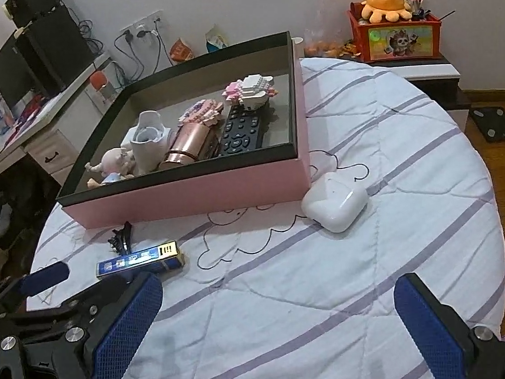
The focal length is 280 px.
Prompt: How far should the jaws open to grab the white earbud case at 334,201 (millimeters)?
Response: 43mm

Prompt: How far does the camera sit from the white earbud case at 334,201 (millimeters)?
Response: 196mm

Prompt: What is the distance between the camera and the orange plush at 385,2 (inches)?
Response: 29.0in

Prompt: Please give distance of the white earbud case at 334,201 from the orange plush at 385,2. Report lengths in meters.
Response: 0.929m

